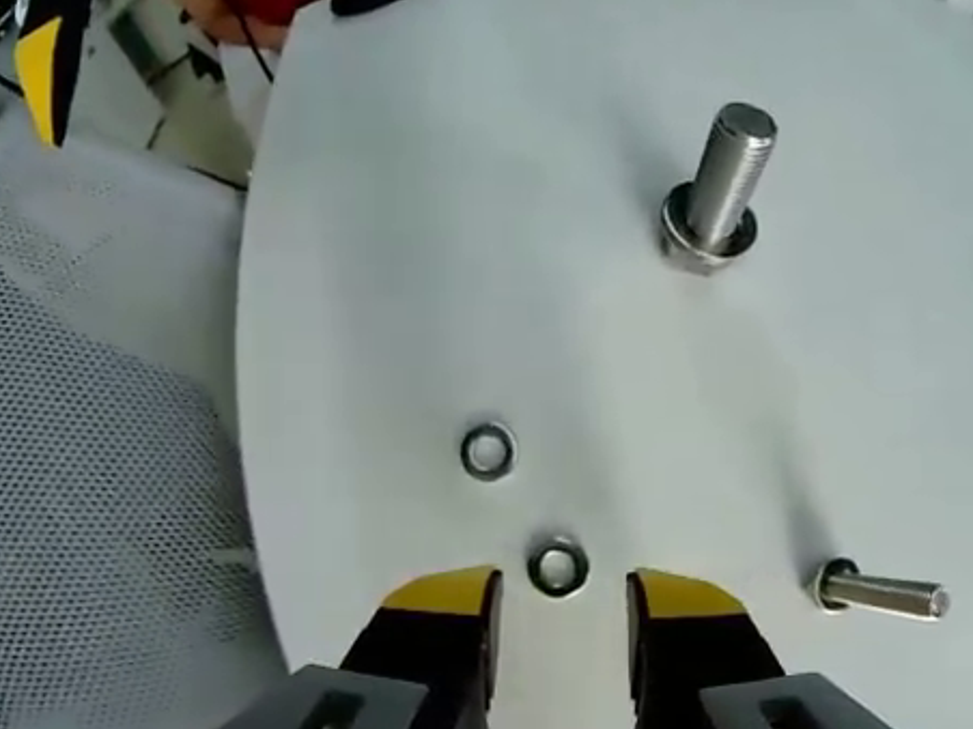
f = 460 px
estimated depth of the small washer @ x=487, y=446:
15 cm.
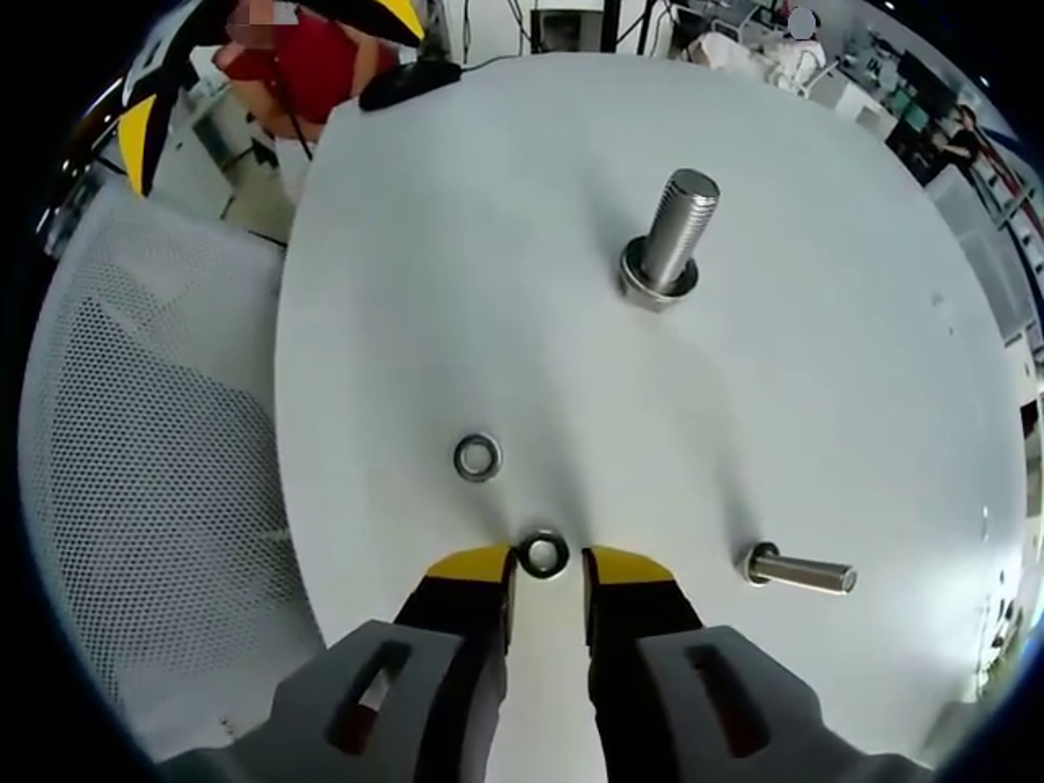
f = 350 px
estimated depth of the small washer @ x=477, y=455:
13 cm.
